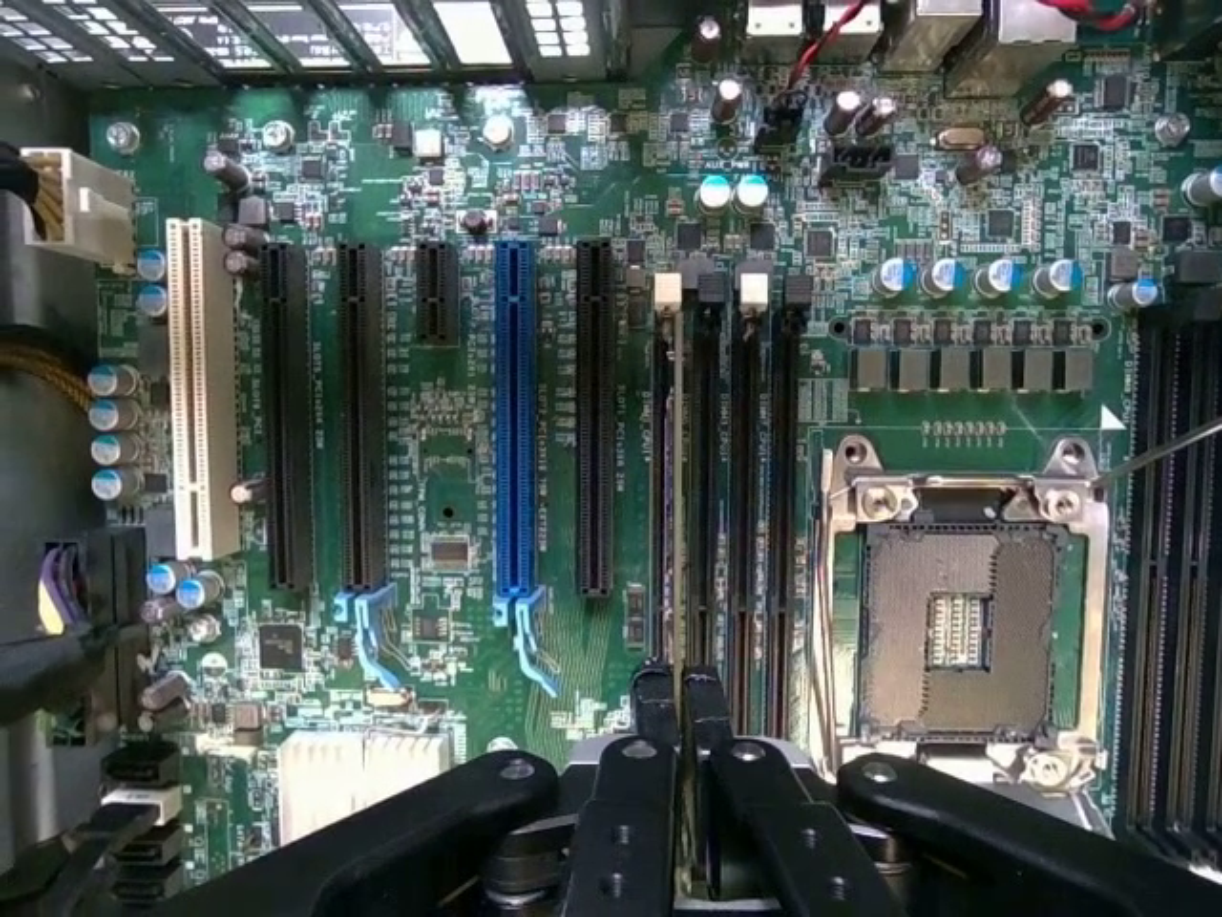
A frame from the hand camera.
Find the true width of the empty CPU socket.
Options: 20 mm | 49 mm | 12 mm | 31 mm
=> 49 mm
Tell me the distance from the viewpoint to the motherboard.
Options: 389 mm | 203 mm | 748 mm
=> 203 mm
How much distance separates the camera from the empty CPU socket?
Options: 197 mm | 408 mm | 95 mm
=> 197 mm
